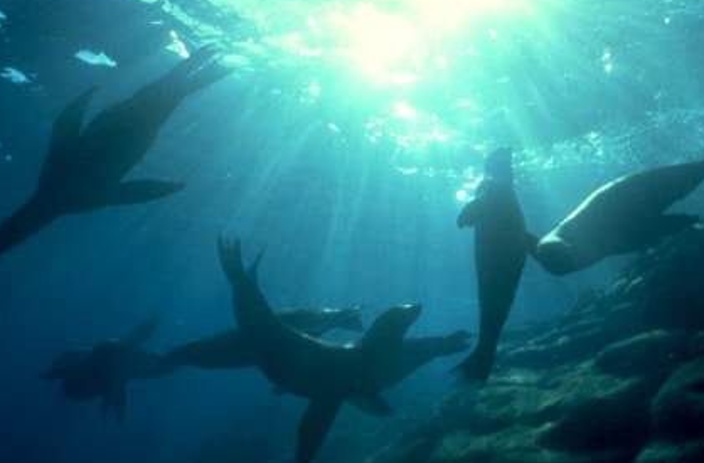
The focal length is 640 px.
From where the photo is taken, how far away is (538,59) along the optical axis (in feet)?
58.6

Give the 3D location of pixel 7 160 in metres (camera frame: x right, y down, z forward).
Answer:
(-14.60, -3.03, 28.64)

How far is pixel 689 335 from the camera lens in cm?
1078

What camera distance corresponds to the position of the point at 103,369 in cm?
1107

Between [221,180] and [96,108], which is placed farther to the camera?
[221,180]

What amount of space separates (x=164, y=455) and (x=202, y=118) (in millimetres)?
39900

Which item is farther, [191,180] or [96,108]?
[191,180]

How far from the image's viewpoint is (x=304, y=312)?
10.4 meters

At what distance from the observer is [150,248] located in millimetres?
42545

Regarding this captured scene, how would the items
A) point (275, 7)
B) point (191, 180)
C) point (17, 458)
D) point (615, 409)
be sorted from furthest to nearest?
point (17, 458) > point (191, 180) > point (275, 7) > point (615, 409)

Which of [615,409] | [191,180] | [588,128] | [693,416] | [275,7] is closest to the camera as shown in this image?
[693,416]

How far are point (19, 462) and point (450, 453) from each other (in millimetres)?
46530

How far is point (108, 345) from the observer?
11190 millimetres

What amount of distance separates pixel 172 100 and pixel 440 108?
1625 cm

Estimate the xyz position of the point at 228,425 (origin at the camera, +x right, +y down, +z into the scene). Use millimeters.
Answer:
(-6572, 10405, 35109)

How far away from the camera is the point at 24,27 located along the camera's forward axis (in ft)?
59.4

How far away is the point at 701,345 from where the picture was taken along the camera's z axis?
30.9 ft

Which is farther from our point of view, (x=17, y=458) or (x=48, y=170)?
(x=17, y=458)

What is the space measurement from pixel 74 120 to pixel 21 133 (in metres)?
23.0

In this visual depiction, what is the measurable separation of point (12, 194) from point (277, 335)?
28923mm

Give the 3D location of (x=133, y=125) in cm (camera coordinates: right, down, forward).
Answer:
(-179, -88, 544)

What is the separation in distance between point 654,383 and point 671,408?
2.56 metres

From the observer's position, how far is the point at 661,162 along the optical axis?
26.9 meters
